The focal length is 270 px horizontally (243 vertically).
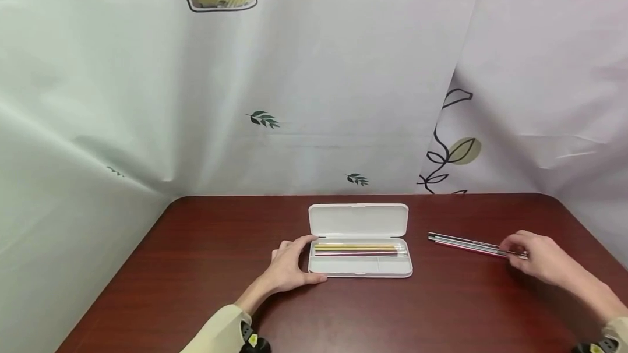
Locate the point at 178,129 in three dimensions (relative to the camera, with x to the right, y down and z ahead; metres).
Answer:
(-0.280, -0.109, 0.568)

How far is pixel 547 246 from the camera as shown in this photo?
0.421 meters

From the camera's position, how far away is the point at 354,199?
74.5 centimetres

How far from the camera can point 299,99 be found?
20.46 inches

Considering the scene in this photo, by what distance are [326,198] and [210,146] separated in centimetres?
33.6

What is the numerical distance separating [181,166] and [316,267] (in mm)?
410

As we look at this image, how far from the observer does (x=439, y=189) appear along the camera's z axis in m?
0.681

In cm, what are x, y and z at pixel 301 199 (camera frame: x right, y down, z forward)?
(-3.5, 7.1, 76.4)

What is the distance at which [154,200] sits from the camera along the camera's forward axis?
0.666m

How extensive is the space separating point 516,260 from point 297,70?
53.7 cm

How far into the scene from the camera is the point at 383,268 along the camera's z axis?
0.523m

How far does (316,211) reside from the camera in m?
0.561

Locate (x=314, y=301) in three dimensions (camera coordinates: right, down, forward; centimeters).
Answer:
(0.2, 25.2, 48.9)

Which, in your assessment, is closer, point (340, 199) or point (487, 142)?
point (487, 142)

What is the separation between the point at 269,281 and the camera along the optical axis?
45.8 cm

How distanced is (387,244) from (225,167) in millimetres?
427

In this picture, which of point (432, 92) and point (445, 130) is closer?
point (432, 92)

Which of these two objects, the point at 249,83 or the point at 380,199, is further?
the point at 380,199

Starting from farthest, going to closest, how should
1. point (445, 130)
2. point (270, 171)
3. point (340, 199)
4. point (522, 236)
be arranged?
point (340, 199) → point (270, 171) → point (445, 130) → point (522, 236)

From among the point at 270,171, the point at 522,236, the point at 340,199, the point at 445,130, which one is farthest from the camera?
the point at 340,199

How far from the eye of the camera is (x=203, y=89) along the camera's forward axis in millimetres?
510

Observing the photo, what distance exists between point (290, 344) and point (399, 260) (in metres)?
0.256

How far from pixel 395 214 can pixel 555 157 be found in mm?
343
